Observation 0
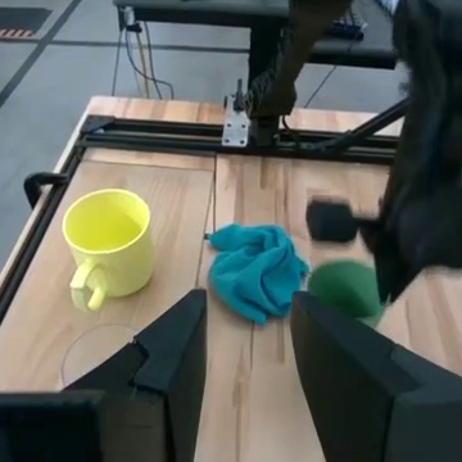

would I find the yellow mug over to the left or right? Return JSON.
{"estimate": "left"}
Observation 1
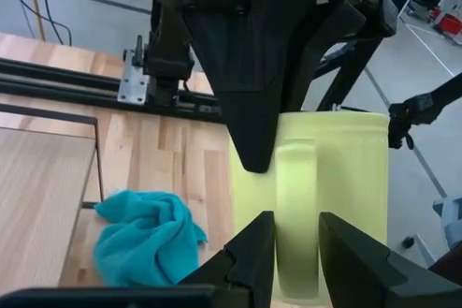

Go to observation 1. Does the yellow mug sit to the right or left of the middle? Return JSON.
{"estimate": "right"}
